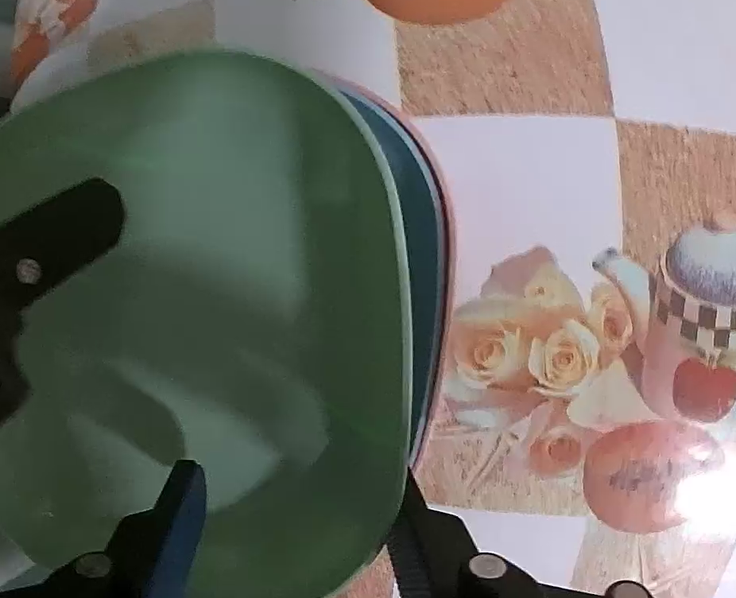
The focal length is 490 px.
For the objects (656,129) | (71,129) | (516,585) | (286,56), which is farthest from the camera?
(286,56)

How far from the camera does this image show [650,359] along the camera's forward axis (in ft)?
0.431

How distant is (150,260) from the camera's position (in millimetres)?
123

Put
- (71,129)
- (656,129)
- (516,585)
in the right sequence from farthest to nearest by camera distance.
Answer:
(656,129), (71,129), (516,585)

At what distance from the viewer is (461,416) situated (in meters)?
0.150

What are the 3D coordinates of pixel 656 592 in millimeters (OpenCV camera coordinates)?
(112, 102, 134)

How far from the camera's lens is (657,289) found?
12.9 centimetres

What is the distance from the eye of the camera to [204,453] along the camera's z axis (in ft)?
0.430

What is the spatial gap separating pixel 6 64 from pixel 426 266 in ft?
2.185

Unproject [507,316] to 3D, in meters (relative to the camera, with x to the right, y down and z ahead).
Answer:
(0.042, 0.005, 0.143)

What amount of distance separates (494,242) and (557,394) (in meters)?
0.050

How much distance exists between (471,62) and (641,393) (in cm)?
11.2

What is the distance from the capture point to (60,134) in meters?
0.101

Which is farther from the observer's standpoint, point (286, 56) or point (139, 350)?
point (286, 56)

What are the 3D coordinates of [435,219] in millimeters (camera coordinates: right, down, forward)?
(17, -20, 119)

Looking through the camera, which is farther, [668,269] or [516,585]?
[668,269]

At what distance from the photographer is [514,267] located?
0.141 m

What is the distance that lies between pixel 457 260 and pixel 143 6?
0.526 feet

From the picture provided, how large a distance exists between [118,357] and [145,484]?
40mm

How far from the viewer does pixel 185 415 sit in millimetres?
131

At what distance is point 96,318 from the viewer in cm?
12.5

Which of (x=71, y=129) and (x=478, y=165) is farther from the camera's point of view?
(x=478, y=165)

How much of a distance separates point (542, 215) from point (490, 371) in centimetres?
4.9
